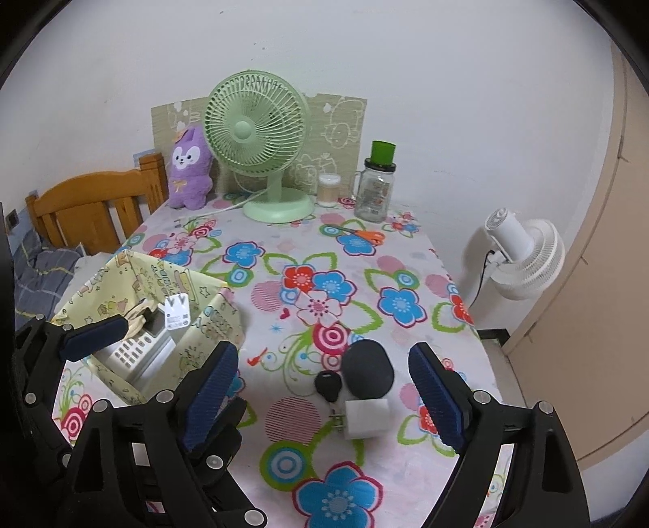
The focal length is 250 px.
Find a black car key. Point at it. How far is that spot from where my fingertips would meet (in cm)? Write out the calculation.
Where the fingertips would meet: pixel (324, 347), depth ~ 12.9 cm
Black car key: pixel (327, 386), depth ~ 26.3 cm
Ahead = object depth - fingertip depth = 26.3 - 12.9 = 13.4 cm
Right of the fingertips ~ 0.5 cm
Down from the fingertips ~ 8.5 cm
Distance = sqrt(ahead**2 + right**2 + down**2) = sqrt(13.4**2 + 0.5**2 + 8.5**2) = 15.9 cm
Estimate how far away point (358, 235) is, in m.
0.516
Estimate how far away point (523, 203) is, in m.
0.645
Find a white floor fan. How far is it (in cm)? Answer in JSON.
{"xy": [523, 256], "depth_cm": 55.2}
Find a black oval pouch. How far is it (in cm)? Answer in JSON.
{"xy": [368, 374], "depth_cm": 25.8}
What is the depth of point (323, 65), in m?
0.438
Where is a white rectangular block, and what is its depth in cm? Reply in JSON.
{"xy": [368, 418], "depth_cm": 21.6}
